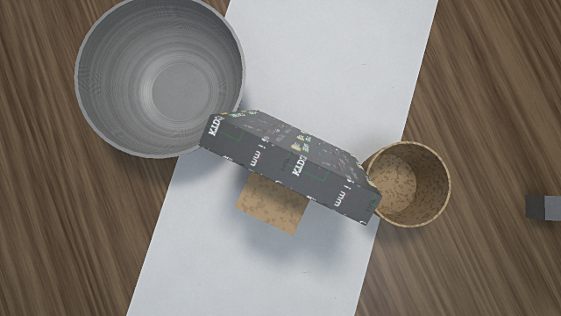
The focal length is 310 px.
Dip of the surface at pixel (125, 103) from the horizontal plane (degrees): 48°
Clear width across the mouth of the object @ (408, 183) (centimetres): 6.9 cm
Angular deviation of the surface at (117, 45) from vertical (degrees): 28°
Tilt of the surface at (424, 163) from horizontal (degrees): 85°
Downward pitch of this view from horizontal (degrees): 85°
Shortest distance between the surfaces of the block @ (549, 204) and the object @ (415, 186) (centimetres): 10.9 cm
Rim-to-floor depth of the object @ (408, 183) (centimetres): 5.2 cm
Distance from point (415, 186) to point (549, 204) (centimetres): 12.0 cm
